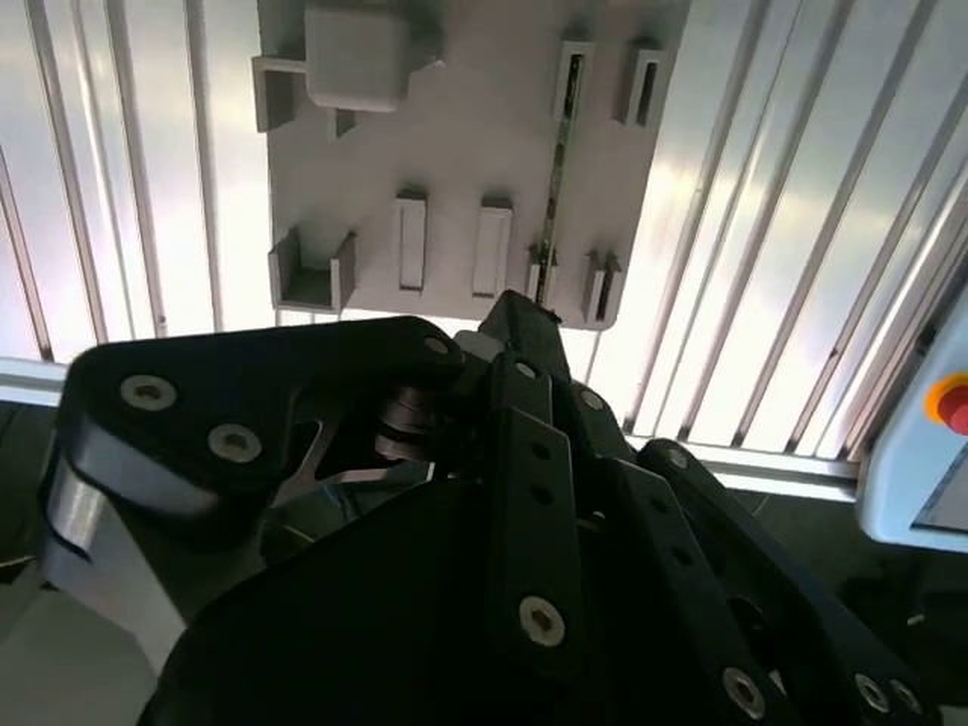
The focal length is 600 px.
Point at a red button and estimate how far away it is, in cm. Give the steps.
Position in the image: (953, 407)
Edges: (952, 389), (952, 430)
Apparent size = 430 - 389 = 41 px
Real size ≈ 2.4 cm
Depth = focal length · real size / apparent size = 600 · 2.4 / 41 = 35.1 cm
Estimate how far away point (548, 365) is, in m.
0.14
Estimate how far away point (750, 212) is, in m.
0.34
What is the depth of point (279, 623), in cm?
6.0
